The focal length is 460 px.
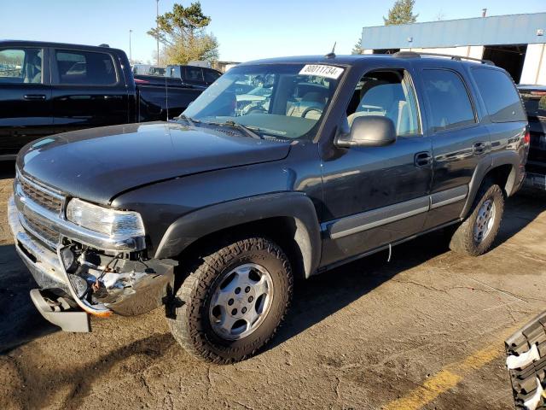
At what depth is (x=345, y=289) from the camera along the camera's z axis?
3994 millimetres

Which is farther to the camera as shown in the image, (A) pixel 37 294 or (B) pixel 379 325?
(B) pixel 379 325

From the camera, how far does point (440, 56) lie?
4.57 metres

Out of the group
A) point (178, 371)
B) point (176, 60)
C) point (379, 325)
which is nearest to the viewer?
point (178, 371)

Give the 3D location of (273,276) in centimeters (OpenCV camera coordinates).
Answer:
(0, 45, 288)

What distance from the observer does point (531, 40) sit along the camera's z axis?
25.8 meters

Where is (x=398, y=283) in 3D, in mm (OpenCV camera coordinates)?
(1142, 709, 4188)

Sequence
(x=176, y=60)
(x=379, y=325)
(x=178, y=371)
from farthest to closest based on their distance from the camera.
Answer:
(x=176, y=60) > (x=379, y=325) > (x=178, y=371)

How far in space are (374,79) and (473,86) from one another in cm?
139

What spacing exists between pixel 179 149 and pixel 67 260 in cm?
87

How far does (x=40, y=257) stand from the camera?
2.59 m

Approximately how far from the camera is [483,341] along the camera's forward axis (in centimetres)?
329

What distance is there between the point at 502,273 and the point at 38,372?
13.4 ft

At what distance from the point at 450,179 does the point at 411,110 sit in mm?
738

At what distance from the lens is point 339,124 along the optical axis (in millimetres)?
3164

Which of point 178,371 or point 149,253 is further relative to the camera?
point 178,371

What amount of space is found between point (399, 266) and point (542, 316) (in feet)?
7.67

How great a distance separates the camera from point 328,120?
3.13 m

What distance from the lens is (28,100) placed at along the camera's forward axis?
634 cm

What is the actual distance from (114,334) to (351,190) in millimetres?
1905

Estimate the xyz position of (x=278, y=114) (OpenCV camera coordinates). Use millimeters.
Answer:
(42, -681, 3459)

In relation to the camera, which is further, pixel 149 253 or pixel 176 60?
pixel 176 60

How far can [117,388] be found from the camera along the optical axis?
2637 millimetres
